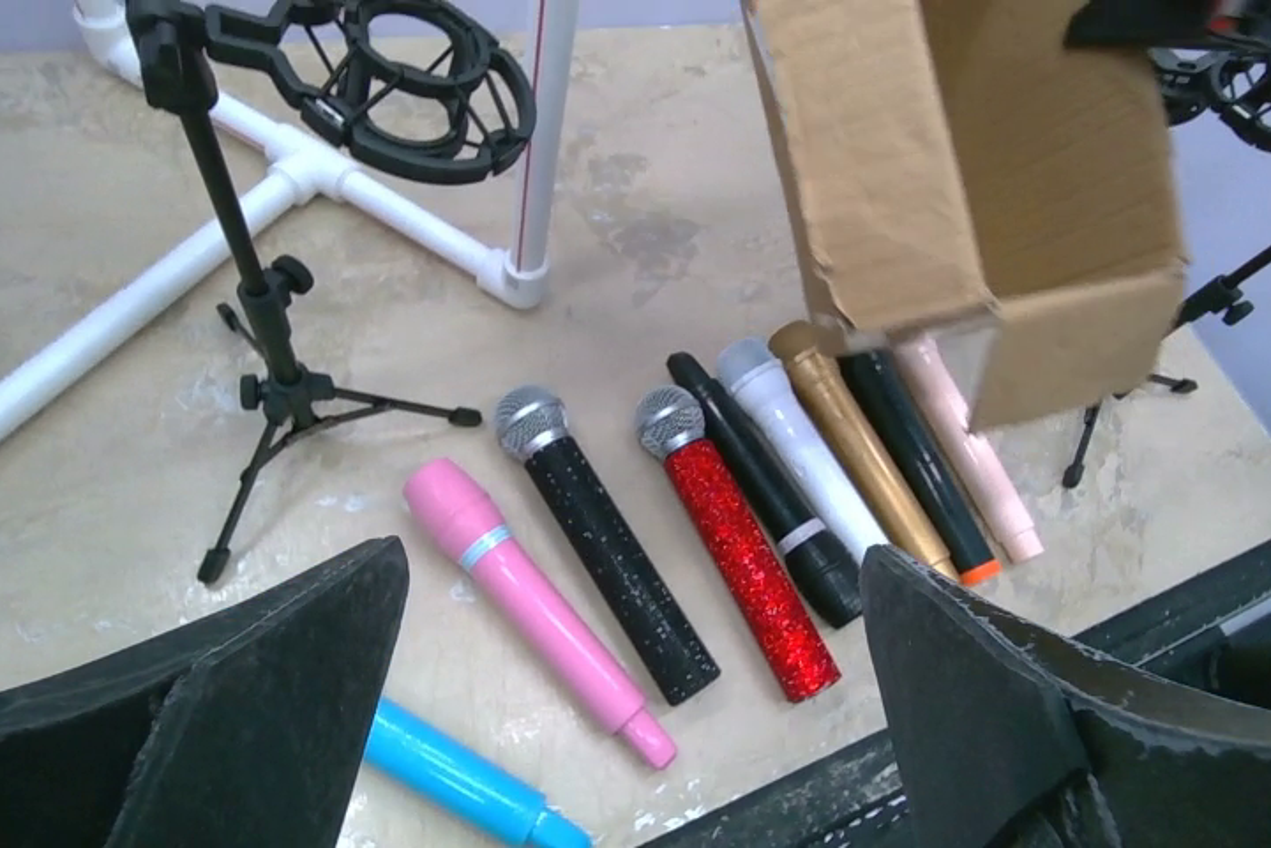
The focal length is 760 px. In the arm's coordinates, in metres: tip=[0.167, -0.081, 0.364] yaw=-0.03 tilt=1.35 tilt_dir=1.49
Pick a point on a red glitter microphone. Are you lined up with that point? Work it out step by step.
Red glitter microphone: at (668, 419)
Spot straight below the gripper: (514, 753)
Offset right in the image ≈ 0.083 m
Offset up in the image ≈ 0.215 m
Image right, in the arm's axes = (cos(yaw), sin(yaw)) = (cos(-0.03), sin(-0.03)) = (1.000, -0.030)
Image up, in the arm's axes = (-sin(yaw), cos(yaw)) = (0.030, 1.000)
Move = offset right × image right + offset up × image up = 0.083 × (1.000, -0.030) + 0.215 × (0.030, 1.000) = (0.089, 0.213) m
Goal = tip + move = (0.167, -0.081) + (0.089, 0.213) = (0.256, 0.132) m
Length of the move = √(0.089² + 0.213²) = 0.231 m
Lined up (within 0.02 m)? 0.231 ≥ 0.02, so no
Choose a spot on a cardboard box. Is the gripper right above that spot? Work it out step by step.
Cardboard box: at (975, 105)
Spot straight below the gripper: (514, 753)
Offset right in the image ≈ 0.216 m
Offset up in the image ≈ 0.329 m
Image right, in the arm's axes = (cos(yaw), sin(yaw)) = (cos(-0.03), sin(-0.03)) = (1.000, -0.030)
Image up, in the arm's axes = (-sin(yaw), cos(yaw)) = (0.030, 1.000)
Move = offset right × image right + offset up × image up = 0.216 × (1.000, -0.030) + 0.329 × (0.030, 1.000) = (0.226, 0.323) m
Goal = tip + move = (0.167, -0.081) + (0.226, 0.323) = (0.393, 0.242) m
Length of the move = √(0.226² + 0.323²) = 0.394 m
Lined up (within 0.02 m)? 0.394 ≥ 0.02, so no
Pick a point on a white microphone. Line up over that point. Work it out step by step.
White microphone: at (751, 371)
Spot straight below the gripper: (514, 753)
Offset right in the image ≈ 0.146 m
Offset up in the image ≈ 0.265 m
Image right, in the arm's axes = (cos(yaw), sin(yaw)) = (cos(-0.03), sin(-0.03)) = (1.000, -0.030)
Image up, in the arm's axes = (-sin(yaw), cos(yaw)) = (0.030, 1.000)
Move = offset right × image right + offset up × image up = 0.146 × (1.000, -0.030) + 0.265 × (0.030, 1.000) = (0.154, 0.261) m
Goal = tip + move = (0.167, -0.081) + (0.154, 0.261) = (0.321, 0.180) m
Length of the move = √(0.154² + 0.261²) = 0.303 m
Lined up before moving (within 0.02 m)? 0.303 ≥ 0.02, so no
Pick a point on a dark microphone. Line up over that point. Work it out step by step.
Dark microphone: at (537, 440)
Spot straight below the gripper: (514, 753)
Offset right in the image ≈ -0.006 m (measured parallel to the ground, though from here the point appears right of the landing spot)
Offset up in the image ≈ 0.189 m
Image right, in the arm's axes = (cos(yaw), sin(yaw)) = (cos(-0.03), sin(-0.03)) = (1.000, -0.030)
Image up, in the arm's axes = (-sin(yaw), cos(yaw)) = (0.030, 1.000)
Move = offset right × image right + offset up × image up = -0.006 × (1.000, -0.030) + 0.189 × (0.030, 1.000) = (0.000, 0.189) m
Goal = tip + move = (0.167, -0.081) + (0.000, 0.189) = (0.167, 0.108) m
Length of the move = √(0.000² + 0.189²) = 0.189 m
Lined up before moving (within 0.02 m)? 0.189 ≥ 0.02, so no
